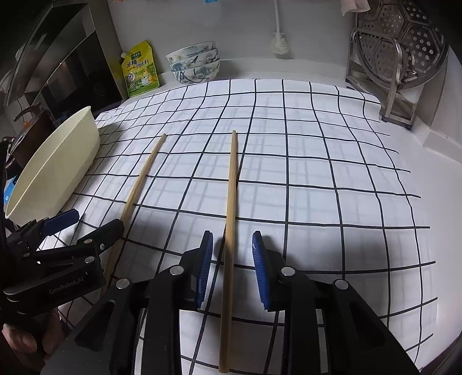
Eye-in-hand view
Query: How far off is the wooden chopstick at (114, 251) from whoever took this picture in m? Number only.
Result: 0.139
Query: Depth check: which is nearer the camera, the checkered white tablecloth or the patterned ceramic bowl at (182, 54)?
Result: checkered white tablecloth
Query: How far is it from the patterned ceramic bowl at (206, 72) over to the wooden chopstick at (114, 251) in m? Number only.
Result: 0.372
